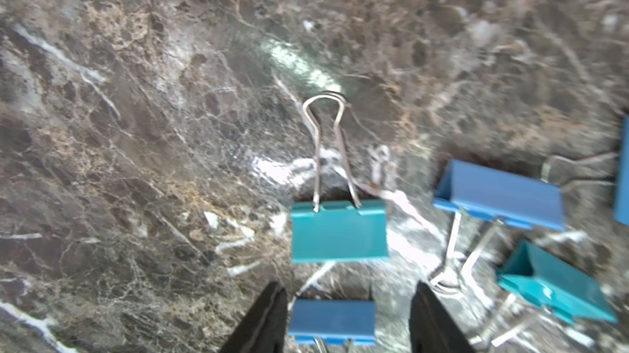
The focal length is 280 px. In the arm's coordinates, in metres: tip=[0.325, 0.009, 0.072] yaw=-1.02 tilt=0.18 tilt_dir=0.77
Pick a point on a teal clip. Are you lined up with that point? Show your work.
Teal clip: at (340, 229)
Spot straight below the gripper: (350, 211)
Offset right in the picture ~ -0.005 m
Offset up in the picture ~ -0.008 m
Picture right, in the arm's axes = (cos(yaw), sin(yaw)) = (cos(-1.02), sin(-1.02)) = (0.523, -0.852)
Picture up, in the arm's axes = (-sin(yaw), cos(yaw)) = (0.852, 0.523)
Move = offset right * picture right + offset up * picture up = -0.005 * (0.523, -0.852) + (-0.008) * (0.852, 0.523) = (-0.009, 0.000) m
New position = tip + move = (0.325, 0.009) + (-0.009, 0.000) = (0.316, 0.009) m
Distance to move = sqrt((-0.009)**2 + 0.000**2) = 0.009 m
Lined up (within 0.02 m)? 0.009 < 0.02, so yes
